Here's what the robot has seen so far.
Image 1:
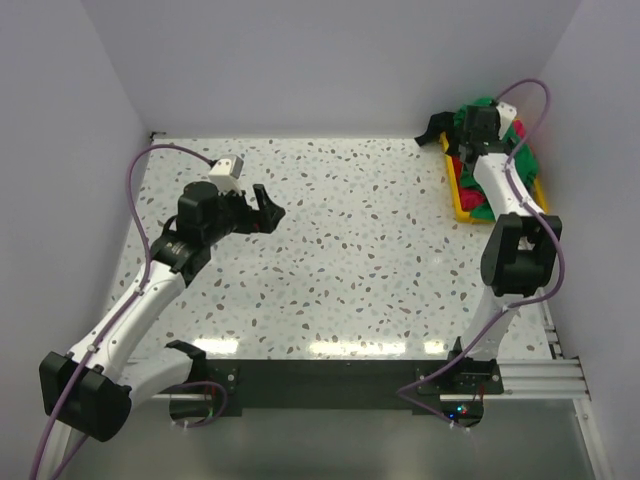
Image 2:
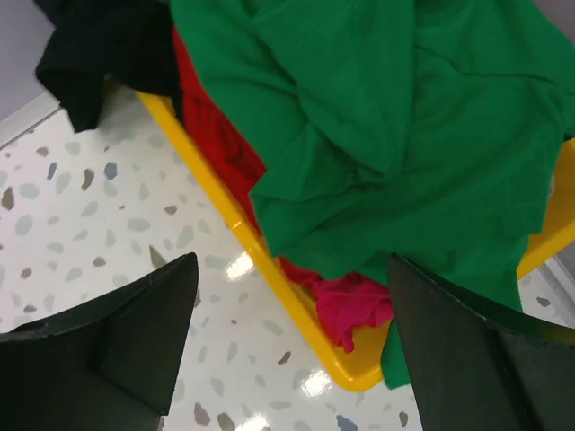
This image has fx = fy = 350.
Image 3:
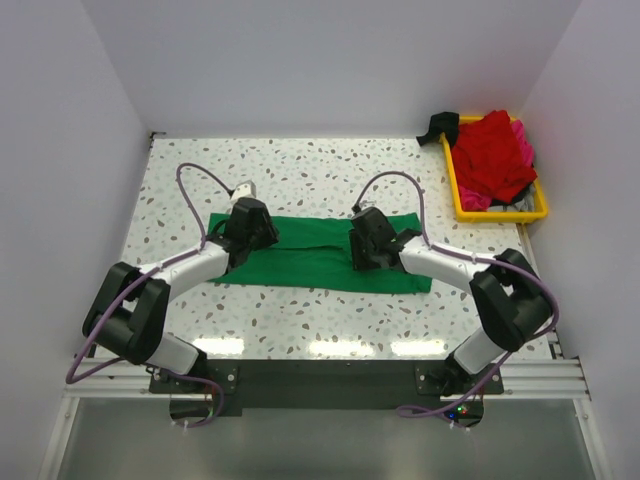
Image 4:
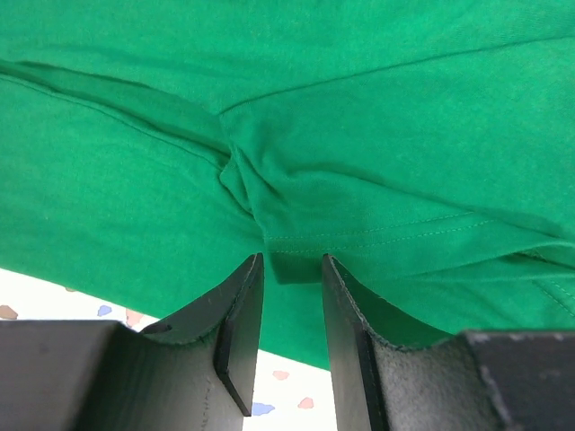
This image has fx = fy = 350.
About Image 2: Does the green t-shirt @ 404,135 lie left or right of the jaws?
right

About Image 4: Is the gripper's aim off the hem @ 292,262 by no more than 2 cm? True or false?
true

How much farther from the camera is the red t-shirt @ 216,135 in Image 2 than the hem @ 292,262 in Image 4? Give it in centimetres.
7.9 cm

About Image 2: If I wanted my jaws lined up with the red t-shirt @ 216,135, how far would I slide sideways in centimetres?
5.2 cm left

